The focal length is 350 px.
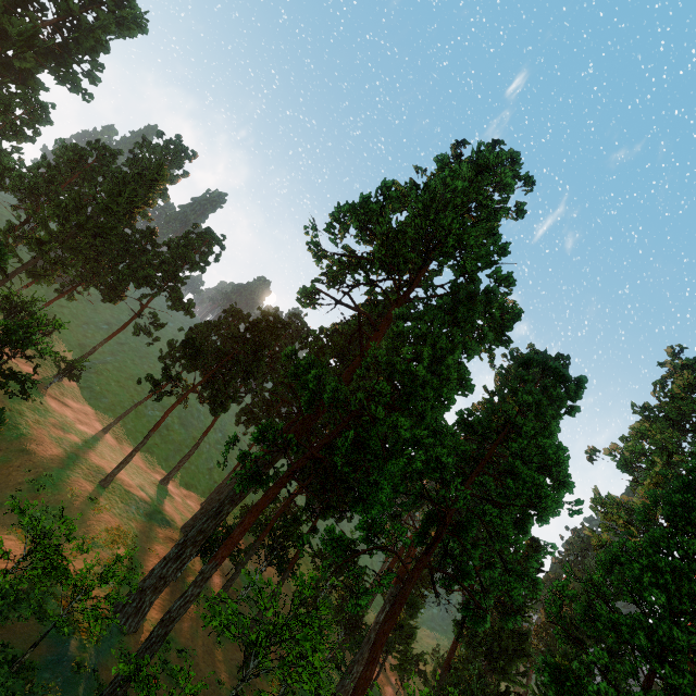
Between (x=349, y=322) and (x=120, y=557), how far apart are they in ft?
83.6

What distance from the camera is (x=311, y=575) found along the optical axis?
20562 millimetres

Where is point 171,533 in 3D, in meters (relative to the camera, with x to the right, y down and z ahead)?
(-17.88, 18.76, 35.22)

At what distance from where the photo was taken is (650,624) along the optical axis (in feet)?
42.3

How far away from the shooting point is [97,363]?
59844 mm

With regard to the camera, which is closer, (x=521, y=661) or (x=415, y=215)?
(x=415, y=215)

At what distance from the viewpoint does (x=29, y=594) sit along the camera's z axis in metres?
18.4

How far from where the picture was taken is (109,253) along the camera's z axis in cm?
5000

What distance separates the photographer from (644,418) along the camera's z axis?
159 ft

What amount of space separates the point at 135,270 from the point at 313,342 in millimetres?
26821

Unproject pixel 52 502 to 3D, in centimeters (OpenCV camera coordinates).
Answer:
(-2266, 1189, 2670)

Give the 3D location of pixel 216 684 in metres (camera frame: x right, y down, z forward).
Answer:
(-8.46, 21.73, 22.47)

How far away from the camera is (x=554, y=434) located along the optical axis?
21078 millimetres

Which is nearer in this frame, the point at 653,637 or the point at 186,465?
the point at 653,637

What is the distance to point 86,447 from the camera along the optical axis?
120ft

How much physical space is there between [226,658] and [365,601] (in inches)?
698

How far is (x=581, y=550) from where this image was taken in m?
67.4

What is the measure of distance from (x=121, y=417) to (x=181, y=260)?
25023 millimetres

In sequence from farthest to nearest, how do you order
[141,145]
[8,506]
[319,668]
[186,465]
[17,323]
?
1. [141,145]
2. [186,465]
3. [17,323]
4. [8,506]
5. [319,668]

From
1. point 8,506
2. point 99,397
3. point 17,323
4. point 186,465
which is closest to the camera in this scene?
point 8,506

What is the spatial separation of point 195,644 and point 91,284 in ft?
166

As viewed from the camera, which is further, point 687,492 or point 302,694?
point 302,694

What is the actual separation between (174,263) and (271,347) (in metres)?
21.1
